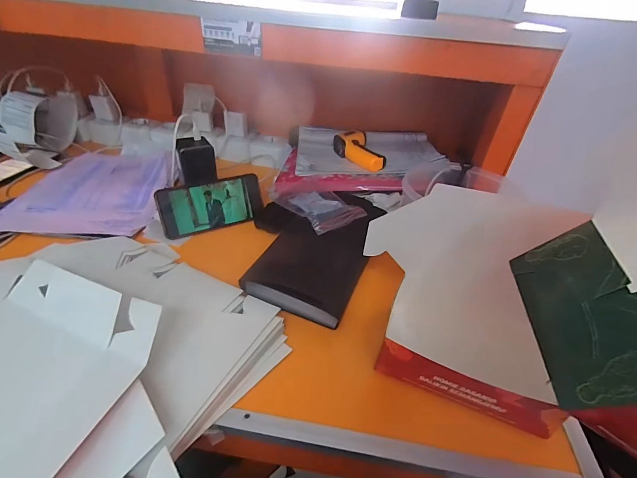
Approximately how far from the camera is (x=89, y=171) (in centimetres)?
63.5

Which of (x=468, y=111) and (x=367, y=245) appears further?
(x=468, y=111)

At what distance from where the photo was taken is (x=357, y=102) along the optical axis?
824 mm

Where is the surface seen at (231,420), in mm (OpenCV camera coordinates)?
(-83, 173, 314)

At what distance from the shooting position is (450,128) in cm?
70.0

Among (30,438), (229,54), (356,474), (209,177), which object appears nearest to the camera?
(30,438)

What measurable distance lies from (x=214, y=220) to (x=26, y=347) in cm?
28.9

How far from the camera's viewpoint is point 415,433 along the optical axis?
1.121 ft

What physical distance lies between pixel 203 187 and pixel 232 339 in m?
0.28

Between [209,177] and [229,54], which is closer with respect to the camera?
[209,177]

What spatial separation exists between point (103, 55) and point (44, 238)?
49.5cm

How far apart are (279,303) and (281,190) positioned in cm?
24.9

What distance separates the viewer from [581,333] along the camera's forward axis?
193 mm

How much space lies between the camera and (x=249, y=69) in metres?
0.81

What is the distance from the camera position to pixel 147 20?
0.68 meters

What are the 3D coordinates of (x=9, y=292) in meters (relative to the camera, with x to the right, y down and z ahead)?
(-0.364, 0.063, 0.389)

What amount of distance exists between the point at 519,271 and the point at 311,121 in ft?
2.44

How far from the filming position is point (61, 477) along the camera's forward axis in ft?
0.81

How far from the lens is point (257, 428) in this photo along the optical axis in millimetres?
318

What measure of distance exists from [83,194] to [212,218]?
0.774 feet

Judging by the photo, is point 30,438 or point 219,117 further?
point 219,117

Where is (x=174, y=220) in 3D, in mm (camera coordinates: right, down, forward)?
(-230, -30, 527)

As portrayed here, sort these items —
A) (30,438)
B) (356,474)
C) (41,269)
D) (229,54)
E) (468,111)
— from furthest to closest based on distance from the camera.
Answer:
1. (229,54)
2. (468,111)
3. (41,269)
4. (356,474)
5. (30,438)
